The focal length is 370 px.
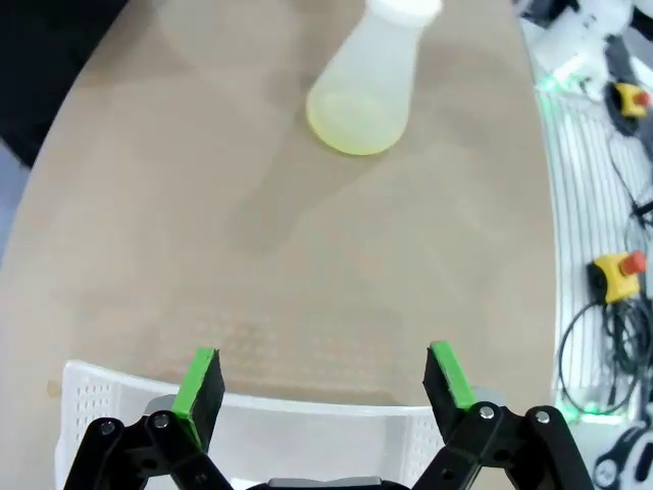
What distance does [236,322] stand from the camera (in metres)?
0.30

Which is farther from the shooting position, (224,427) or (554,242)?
(554,242)

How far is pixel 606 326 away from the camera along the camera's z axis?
51.4 cm

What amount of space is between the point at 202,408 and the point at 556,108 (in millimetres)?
809

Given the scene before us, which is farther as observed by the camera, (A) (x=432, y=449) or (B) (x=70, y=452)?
(A) (x=432, y=449)

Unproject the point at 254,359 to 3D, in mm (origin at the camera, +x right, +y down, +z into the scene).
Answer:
(-59, 89, 292)

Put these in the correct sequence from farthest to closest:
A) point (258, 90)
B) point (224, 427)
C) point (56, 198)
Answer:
point (258, 90)
point (56, 198)
point (224, 427)

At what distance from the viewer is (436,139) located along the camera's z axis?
1.248 feet

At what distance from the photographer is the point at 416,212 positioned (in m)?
0.35

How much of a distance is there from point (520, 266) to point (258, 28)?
0.41m

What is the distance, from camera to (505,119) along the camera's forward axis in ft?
1.34

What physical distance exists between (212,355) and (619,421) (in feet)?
1.85

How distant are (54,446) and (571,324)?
70.4cm

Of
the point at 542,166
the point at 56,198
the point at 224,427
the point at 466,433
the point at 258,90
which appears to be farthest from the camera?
the point at 542,166

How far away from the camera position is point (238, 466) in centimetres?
26.3

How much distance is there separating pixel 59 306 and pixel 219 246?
16.5cm

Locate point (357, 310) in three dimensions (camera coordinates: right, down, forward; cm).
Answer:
(2.8, 5.1, 31.7)

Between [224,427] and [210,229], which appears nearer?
[224,427]

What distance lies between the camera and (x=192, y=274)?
30.3cm

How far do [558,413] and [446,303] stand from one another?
24.7 cm

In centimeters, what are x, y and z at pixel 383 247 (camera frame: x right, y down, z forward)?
(5.2, -0.4, 33.6)

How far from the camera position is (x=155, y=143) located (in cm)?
33.0

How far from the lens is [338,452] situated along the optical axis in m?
0.28
